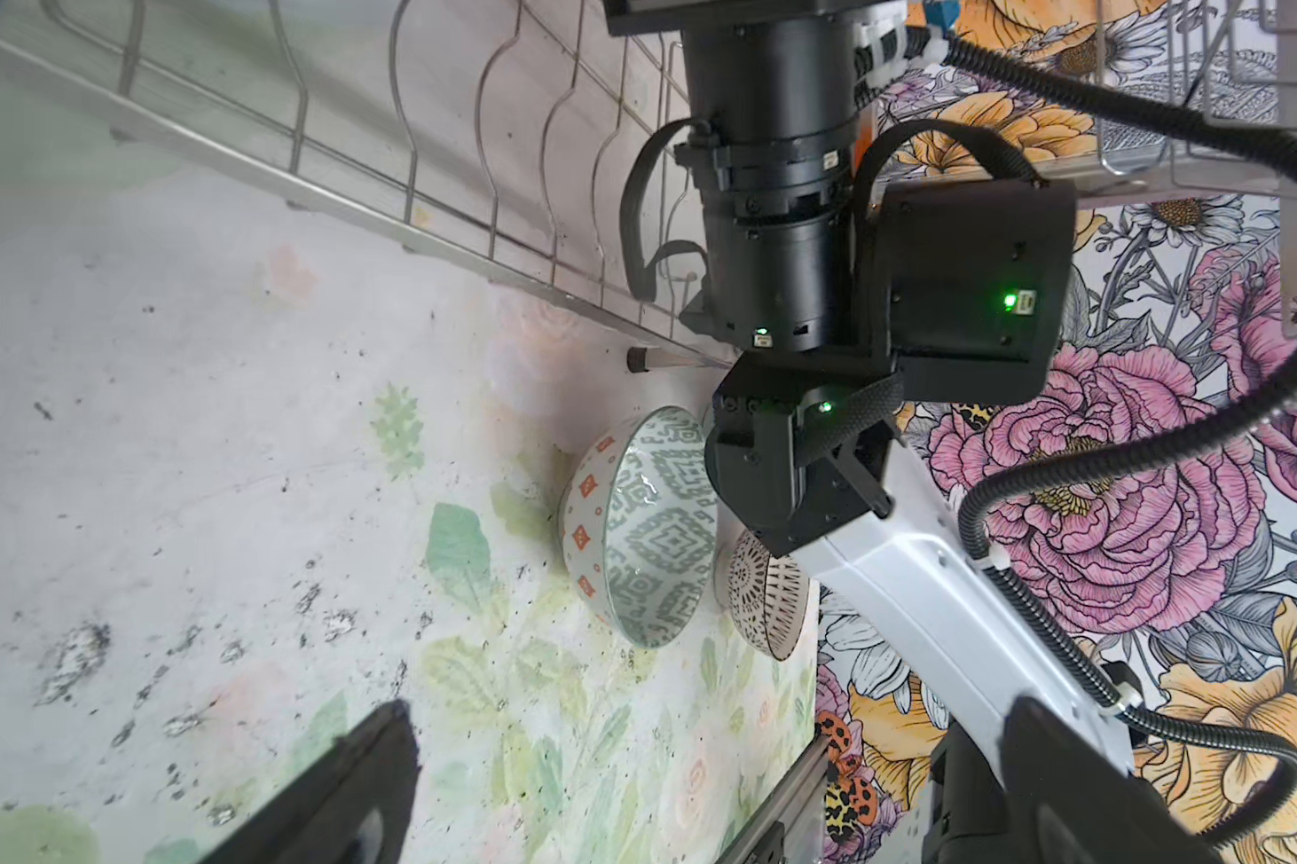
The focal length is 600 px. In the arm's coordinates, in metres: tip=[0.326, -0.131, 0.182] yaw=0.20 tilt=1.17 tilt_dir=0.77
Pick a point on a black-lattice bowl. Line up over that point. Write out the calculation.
Black-lattice bowl: pixel (762, 596)
Going straight down, the gripper lands at: (160, 605)
Error right in the picture ≈ 0.340 m
Error up in the picture ≈ -0.070 m
Picture right, in the arm's axes = (cos(yaw), sin(yaw)) = (cos(0.20), sin(0.20)) = (0.980, 0.199)
Picture up, in the arm's axes = (-sin(yaw), cos(yaw)) = (-0.199, 0.980)
Move = error right × picture right + error up × picture up = 0.340 × (0.980, 0.199) + (-0.070) × (-0.199, 0.980) = (0.347, -0.001) m
Goal = tip + move = (0.326, -0.131) + (0.347, -0.001) = (0.673, -0.132) m
Distance to move = √(0.347² + (-0.001)²) = 0.347 m
Lined up before moving (within 0.02 m)? 0.347 ≥ 0.02, so no
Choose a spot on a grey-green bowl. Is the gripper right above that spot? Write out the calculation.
Grey-green bowl: pixel (642, 530)
Going straight down, the gripper lands at: (160, 605)
Error right in the picture ≈ 0.227 m
Error up in the picture ≈ -0.010 m (as if seen from straight overhead; perspective puts the point's pixel above the landing spot)
Picture right, in the arm's axes = (cos(yaw), sin(yaw)) = (cos(0.20), sin(0.20)) = (0.980, 0.199)
Picture up, in the arm's axes = (-sin(yaw), cos(yaw)) = (-0.199, 0.980)
Move = error right × picture right + error up × picture up = 0.227 × (0.980, 0.199) + (-0.010) × (-0.199, 0.980) = (0.224, 0.035) m
Goal = tip + move = (0.326, -0.131) + (0.224, 0.035) = (0.550, -0.096) m
Distance to move = √(0.224² + 0.035²) = 0.227 m
Lined up (within 0.02 m)? 0.227 ≥ 0.02, so no
